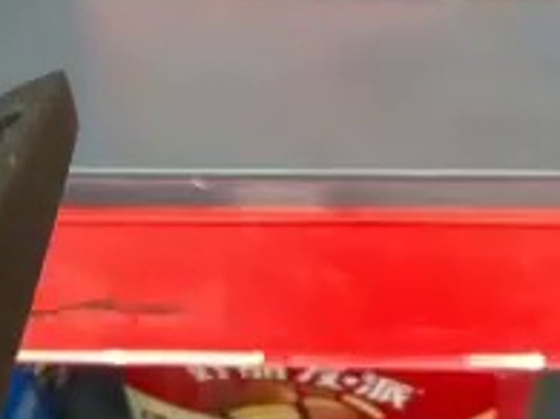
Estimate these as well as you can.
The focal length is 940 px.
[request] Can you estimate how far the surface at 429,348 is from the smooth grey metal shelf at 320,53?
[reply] 84mm
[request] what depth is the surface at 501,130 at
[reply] 230mm
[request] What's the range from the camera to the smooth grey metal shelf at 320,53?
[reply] 253mm
